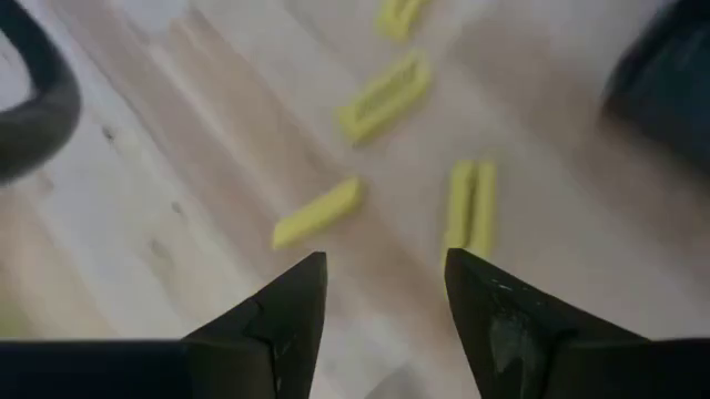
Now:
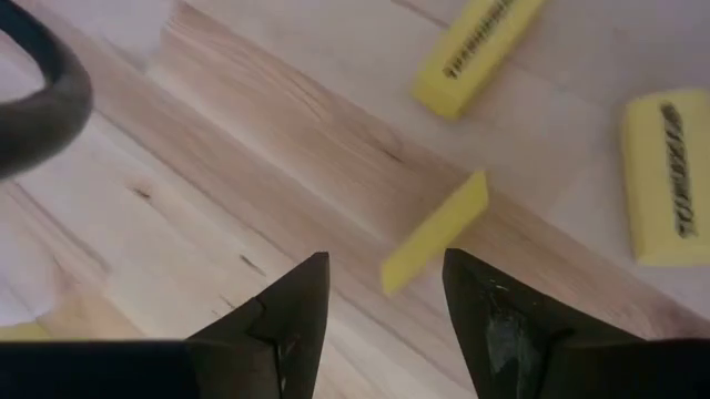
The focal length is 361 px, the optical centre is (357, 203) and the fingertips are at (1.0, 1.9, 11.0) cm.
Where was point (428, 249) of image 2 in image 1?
[310, 222]
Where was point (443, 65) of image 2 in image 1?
[355, 110]
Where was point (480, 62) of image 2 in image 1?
[378, 115]
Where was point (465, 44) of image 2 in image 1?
[371, 102]
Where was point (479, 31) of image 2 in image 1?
[382, 97]
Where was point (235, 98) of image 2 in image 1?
[213, 88]
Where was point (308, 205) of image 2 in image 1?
[239, 176]
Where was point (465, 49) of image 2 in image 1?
[370, 105]
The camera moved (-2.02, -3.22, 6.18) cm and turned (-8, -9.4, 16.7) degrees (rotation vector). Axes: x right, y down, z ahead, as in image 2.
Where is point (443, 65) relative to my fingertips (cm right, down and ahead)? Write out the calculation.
Same point in image 1: (355, 110)
Lens distortion: small
Corrected for the turn = (355, 110) rotated by (8, 9.4, -16.7) degrees = (379, 50)
Shift in x = 379 − 443 = -64 px
Pixels from centre = 379 − 357 = 22 px
Depth = (focal length × move right − pixels from centre × move ahead) ÷ shift = (361 × (-2.02) − 22 × 6.18) ÷ (-64) = (-729.22 − 135.96) ÷ (-64) = -865.18 ÷ (-64) = 13.5 cm
Right of the camera = (x − centre x) × depth ÷ focal length = (443 − 357) × 13.5 ÷ 361 = 3.2 cm
Down from the camera = (y − centre y) × depth ÷ focal length = (65 − 203) × 13.5 ÷ 361 = -5.2 cm
Offset = (right, down, depth) − fingertips = (3.2, -5.2, 13.5) − (1.0, 1.9, 11.0) = (2.2, -7.1, 2.5) cm
Between the fingers? no
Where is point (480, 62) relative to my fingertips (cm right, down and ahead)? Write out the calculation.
Same point in image 1: (378, 115)
Lens distortion: small
Corrected for the turn = (378, 115) rotated by (8, 9.4, -16.7) degrees = (404, 46)
Shift in x = 404 − 480 = -76 px
Pixels from centre = 404 − 357 = 47 px
Depth = (focal length × move right − pixels from centre × move ahead) ÷ shift = (361 × (-2.02) − 47 × 6.18) ÷ (-76) = (-729.22 − 290.46) ÷ (-76) = -1019.68 ÷ (-76) = 13.4 cm
Right of the camera = (x − centre x) × depth ÷ focal length = (480 − 357) × 13.4 ÷ 361 = 4.6 cm
Down from the camera = (y − centre y) × depth ÷ focal length = (62 − 203) × 13.4 ÷ 361 = -5.2 cm
Offset = (right, down, depth) − fingertips = (4.6, -5.2, 13.4) − (1.0, 1.9, 11.0) = (3.6, -7.1, 2.4) cm
Between the fingers? no
